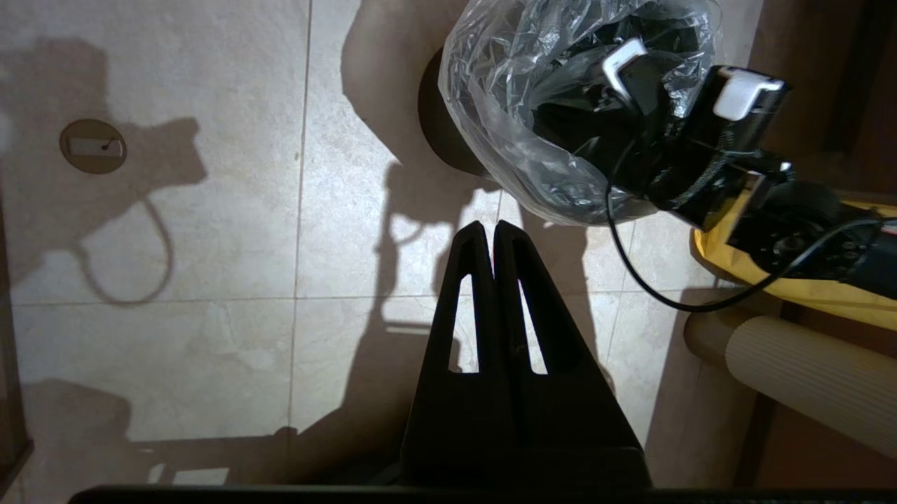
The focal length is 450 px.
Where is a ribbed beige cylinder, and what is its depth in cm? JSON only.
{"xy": [806, 375], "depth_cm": 78.5}
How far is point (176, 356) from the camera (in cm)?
59.2
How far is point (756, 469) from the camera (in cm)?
114.6
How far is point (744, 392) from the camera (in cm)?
114.2
